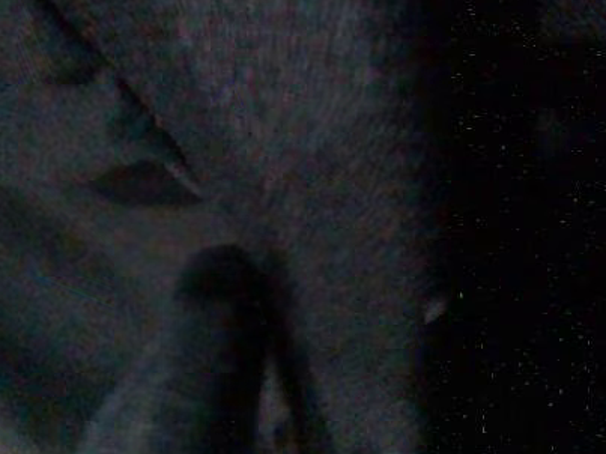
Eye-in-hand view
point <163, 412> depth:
60 mm.
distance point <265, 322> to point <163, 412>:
20 mm.
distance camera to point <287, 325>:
75 mm.
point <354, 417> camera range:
71 mm.
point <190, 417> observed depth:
61 mm.
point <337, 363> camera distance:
71 mm.
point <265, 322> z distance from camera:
77 mm.
